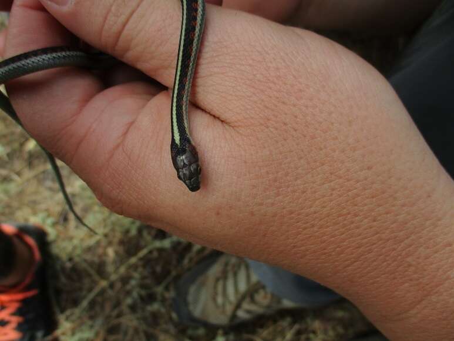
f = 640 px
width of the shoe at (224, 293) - 102 mm.
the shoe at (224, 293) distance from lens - 913 mm.
